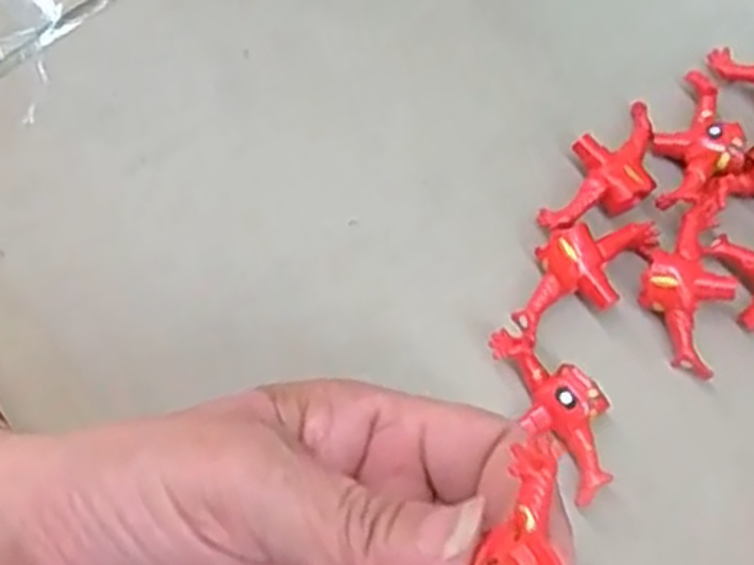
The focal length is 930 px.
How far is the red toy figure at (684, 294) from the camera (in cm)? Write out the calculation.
Edge pixels: (716, 204), (672, 353)
True size ≈ 4.5 cm
Size in pixels = √((716 − 672)² + (353 − 204)²) = 155 px
Depth = focal length × true size / size in pixels = 930 × 4.5 / 155 = 27.0 cm
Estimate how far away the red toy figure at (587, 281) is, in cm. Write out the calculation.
Edge pixels: (513, 322), (653, 227)
True size ≈ 4.9 cm
Size in pixels = √((653 − 513)² + (322 − 227)²) = 169 px
Depth = focal length × true size / size in pixels = 930 × 4.9 / 169 = 27.0 cm
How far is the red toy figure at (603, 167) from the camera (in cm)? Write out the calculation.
Edge pixels: (644, 104), (544, 231)
True size ≈ 4.8 cm
Size in pixels = √((644 − 544)² + (231 − 104)²) = 162 px
Depth = focal length × true size / size in pixels = 930 × 4.8 / 162 = 27.6 cm
